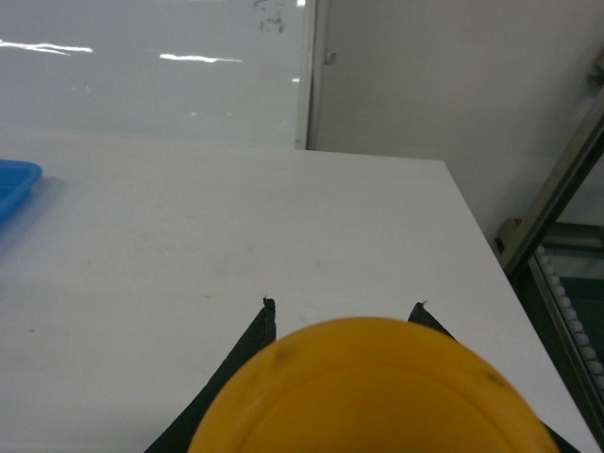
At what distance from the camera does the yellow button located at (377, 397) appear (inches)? ~2.6 inches
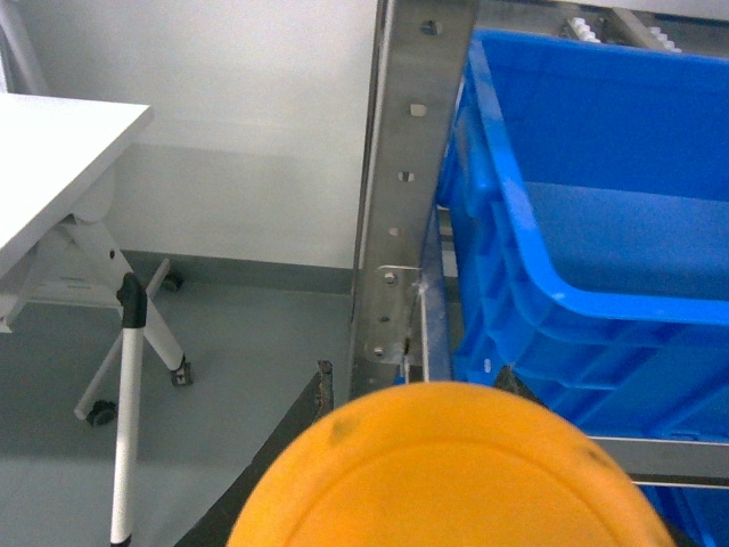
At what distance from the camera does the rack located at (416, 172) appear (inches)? ~13.0 inches
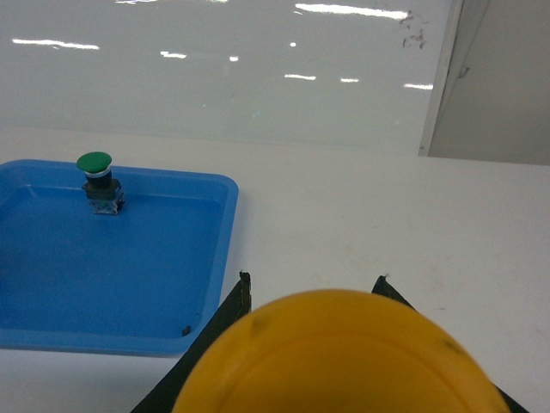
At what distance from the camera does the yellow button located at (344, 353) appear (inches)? ~2.6 inches
